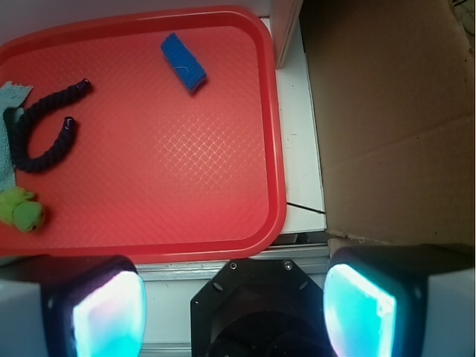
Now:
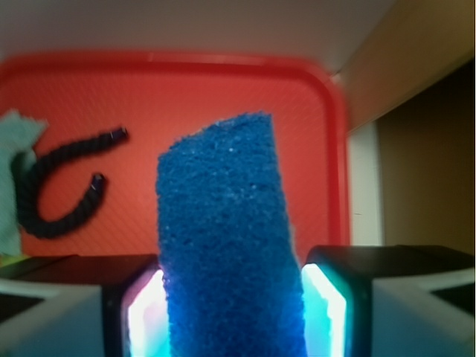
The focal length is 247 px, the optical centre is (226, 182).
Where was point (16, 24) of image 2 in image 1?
[5, 13]
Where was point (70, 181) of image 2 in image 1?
[50, 128]
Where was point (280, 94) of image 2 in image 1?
[215, 39]
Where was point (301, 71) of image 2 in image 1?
[231, 18]
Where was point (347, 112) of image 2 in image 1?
[275, 48]
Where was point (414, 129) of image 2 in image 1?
[324, 47]
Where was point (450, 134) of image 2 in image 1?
[343, 39]
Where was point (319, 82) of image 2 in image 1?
[248, 26]
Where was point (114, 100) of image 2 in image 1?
[81, 61]
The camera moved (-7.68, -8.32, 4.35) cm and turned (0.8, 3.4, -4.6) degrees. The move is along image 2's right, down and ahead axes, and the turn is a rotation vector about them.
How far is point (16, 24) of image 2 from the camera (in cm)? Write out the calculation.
Same point in image 1: (5, 13)
Lens distortion: too large to triangulate
Depth ~ 20.7 cm
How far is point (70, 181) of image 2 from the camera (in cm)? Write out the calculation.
Same point in image 1: (50, 128)
Lens distortion: too large to triangulate
Depth ~ 24.6 cm
